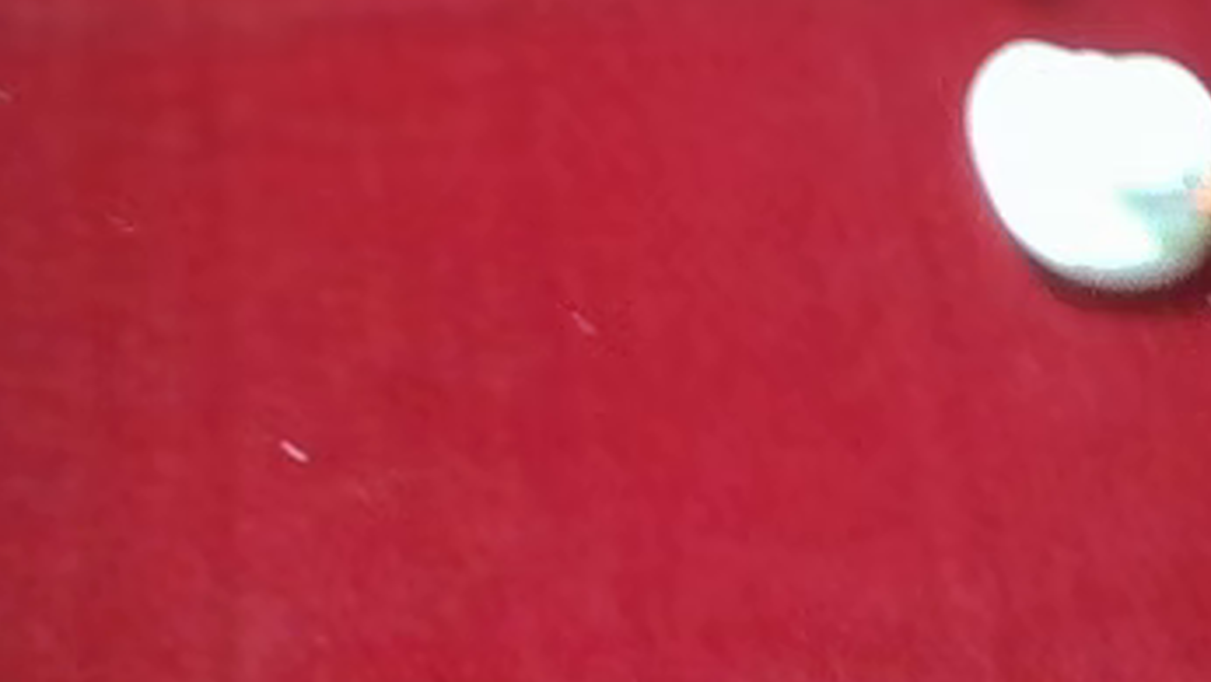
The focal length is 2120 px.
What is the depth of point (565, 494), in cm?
39.8
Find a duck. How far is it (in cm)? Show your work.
Pixel: (1104, 148)
Endpoints: (1089, 284), (1114, 55)
Apparent size = √((1114 - 1089)² + (284 - 55)²) = 230 px
Physical size ≈ 4.4 cm
Distance = focal length × physical size / apparent size = 2120 × 4.4 / 230 = 40.6 cm
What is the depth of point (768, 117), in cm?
44.1
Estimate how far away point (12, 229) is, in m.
0.428
